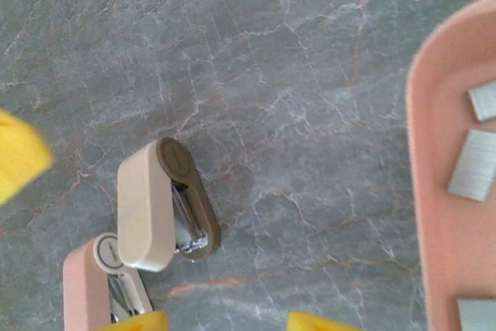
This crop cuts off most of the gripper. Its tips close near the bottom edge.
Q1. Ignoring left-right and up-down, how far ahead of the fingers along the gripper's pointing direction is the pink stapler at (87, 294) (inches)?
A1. 2.8

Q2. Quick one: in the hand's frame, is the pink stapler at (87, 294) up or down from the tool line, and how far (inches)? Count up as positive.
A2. -2.1

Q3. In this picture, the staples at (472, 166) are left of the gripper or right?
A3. right

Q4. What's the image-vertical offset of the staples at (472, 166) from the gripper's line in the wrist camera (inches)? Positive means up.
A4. 1.2

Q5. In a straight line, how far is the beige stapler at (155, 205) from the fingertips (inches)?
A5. 2.9

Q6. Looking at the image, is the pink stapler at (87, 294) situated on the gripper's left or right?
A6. left

